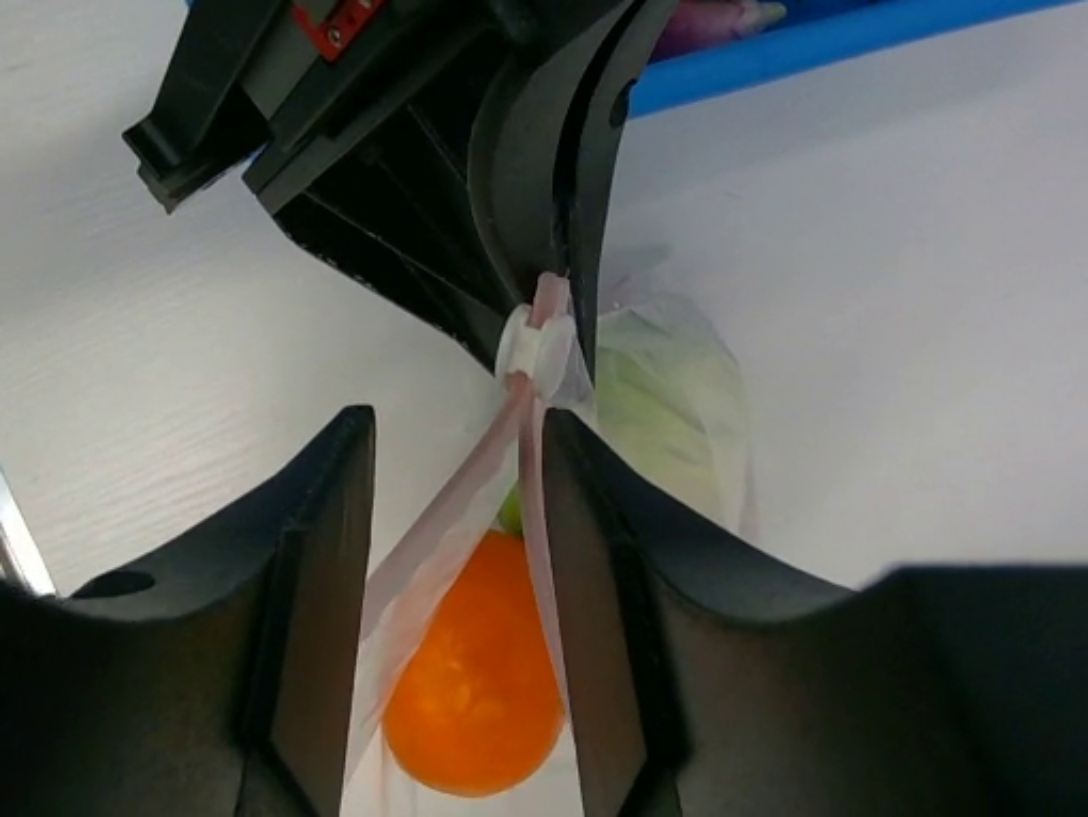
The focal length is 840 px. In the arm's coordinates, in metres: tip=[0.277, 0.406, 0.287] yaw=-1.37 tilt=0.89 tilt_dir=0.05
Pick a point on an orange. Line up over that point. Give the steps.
Orange: pixel (472, 715)
Going straight down, the gripper lands at: (367, 360)
Gap right in the picture ≈ 0.022 m
Gap up in the picture ≈ -0.106 m
Picture right, in the arm's axes = (cos(yaw), sin(yaw)) = (cos(-1.37), sin(-1.37)) = (0.199, -0.980)
Picture up, in the arm's axes = (-sin(yaw), cos(yaw)) = (0.980, 0.199)
Move = gap right · picture right + gap up · picture up = 0.022 · (0.199, -0.980) + (-0.106) · (0.980, 0.199) = (-0.100, -0.043) m
Target = tip + move = (0.277, 0.406) + (-0.100, -0.043) = (0.177, 0.363) m
Distance to move = √((-0.100)² + (-0.043)²) = 0.109 m
Lined up before the move (within 0.02 m)? 0.109 ≥ 0.02, so no
